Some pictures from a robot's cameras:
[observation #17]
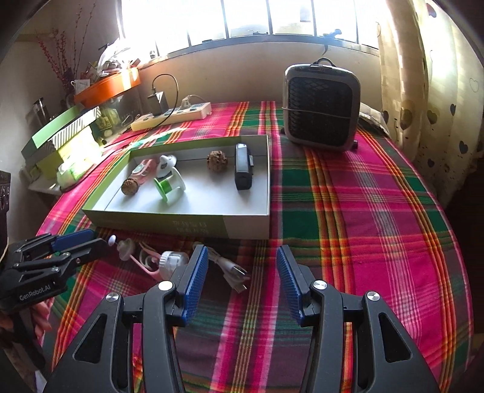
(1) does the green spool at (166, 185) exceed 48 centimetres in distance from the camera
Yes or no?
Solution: no
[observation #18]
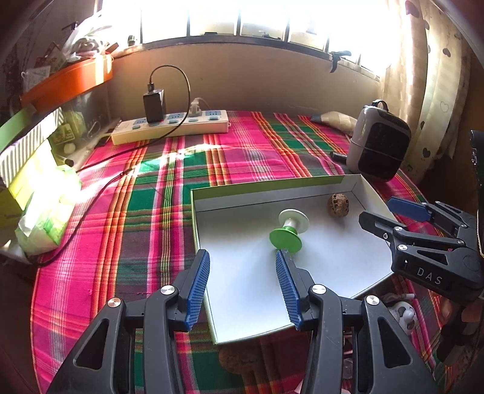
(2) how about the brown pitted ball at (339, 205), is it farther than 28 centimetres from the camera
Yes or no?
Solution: no
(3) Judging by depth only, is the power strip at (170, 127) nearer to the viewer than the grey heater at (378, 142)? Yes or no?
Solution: no
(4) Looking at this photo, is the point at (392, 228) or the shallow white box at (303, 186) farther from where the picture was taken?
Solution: The shallow white box at (303, 186) is the farther one.
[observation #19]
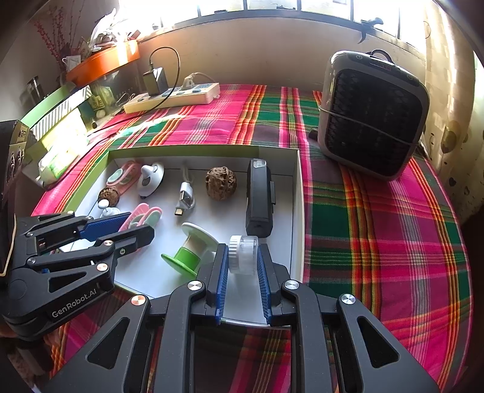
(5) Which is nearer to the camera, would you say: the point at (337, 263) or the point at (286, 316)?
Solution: The point at (286, 316), it seems.
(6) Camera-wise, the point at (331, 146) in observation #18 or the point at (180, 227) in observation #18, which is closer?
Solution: It looks like the point at (180, 227) in observation #18 is nearer.
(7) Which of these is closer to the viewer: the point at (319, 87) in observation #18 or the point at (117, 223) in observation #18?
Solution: Pretty sure it's the point at (117, 223) in observation #18.
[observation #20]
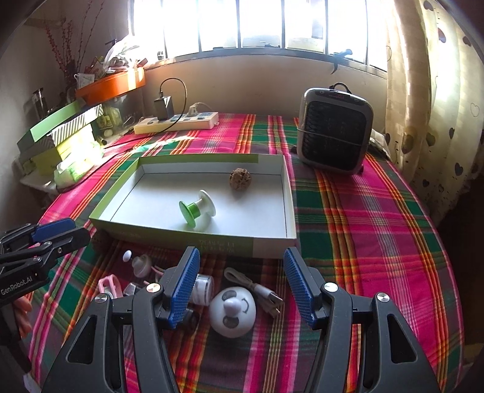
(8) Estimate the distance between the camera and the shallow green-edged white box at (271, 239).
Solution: Maybe 15.5 centimetres.
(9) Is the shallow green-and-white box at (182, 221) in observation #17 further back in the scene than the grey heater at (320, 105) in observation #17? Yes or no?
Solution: no
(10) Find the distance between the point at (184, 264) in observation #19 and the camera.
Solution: I'd say 10.7 centimetres.
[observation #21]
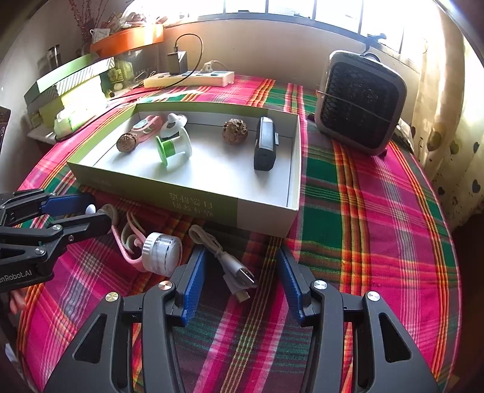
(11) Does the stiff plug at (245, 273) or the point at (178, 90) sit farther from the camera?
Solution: The point at (178, 90), I'd say.
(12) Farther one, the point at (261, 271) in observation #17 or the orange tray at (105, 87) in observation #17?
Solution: the orange tray at (105, 87) in observation #17
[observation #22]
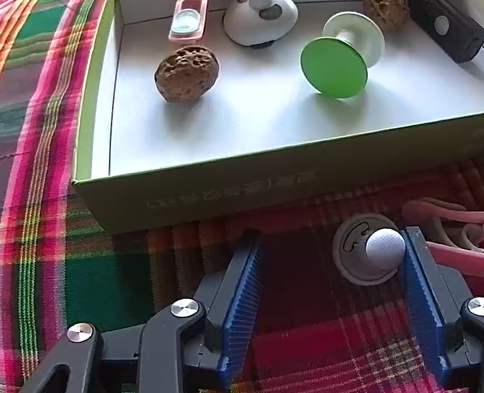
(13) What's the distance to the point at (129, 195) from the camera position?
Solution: It's 11.5 centimetres away.
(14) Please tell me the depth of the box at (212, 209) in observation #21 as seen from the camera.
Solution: About 12.6 centimetres from the camera.
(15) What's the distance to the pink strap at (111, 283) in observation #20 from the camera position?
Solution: 13.3 centimetres from the camera.
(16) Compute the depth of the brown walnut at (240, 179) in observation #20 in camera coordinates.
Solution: Close to 24.2 centimetres.
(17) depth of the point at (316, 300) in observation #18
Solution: Looks like 6.9 centimetres.
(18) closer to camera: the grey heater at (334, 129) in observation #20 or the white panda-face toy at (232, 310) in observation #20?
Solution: The white panda-face toy, by the look of it.
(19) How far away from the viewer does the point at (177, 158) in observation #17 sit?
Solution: 28.3 centimetres or so.
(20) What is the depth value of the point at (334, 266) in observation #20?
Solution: Close to 16.5 centimetres.
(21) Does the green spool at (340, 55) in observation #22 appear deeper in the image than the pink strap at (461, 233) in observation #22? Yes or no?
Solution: yes
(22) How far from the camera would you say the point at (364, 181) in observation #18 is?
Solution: That's 22.9 centimetres.
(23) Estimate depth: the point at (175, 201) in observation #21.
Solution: 13.1 centimetres or so.
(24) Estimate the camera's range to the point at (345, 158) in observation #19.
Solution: Around 17.8 centimetres.
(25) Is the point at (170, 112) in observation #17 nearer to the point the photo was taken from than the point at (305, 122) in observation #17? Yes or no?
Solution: no
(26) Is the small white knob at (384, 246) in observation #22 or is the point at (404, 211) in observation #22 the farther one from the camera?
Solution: the point at (404, 211) in observation #22
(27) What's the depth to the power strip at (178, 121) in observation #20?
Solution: 44.9 centimetres from the camera.
